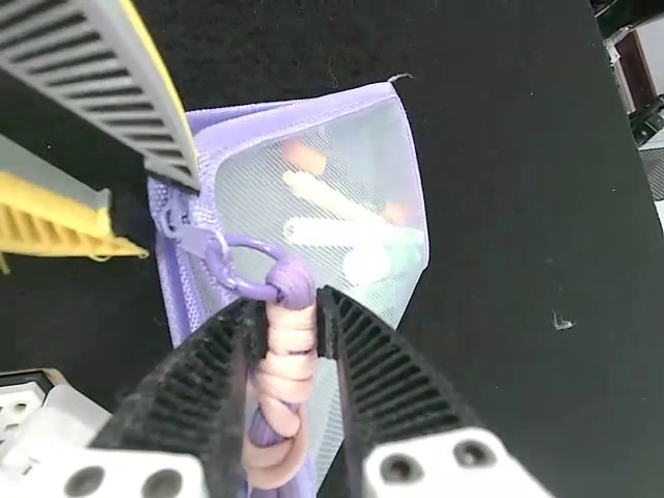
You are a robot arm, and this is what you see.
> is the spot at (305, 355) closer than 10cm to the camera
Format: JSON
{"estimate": false}
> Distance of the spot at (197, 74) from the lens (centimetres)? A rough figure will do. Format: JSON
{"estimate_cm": 27}
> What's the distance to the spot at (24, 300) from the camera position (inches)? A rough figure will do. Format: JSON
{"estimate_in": 9}
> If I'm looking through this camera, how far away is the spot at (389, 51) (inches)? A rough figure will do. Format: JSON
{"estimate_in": 13}
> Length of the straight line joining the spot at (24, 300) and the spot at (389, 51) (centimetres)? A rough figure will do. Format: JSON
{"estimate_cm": 26}
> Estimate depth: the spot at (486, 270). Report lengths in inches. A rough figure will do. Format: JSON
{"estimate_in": 14}
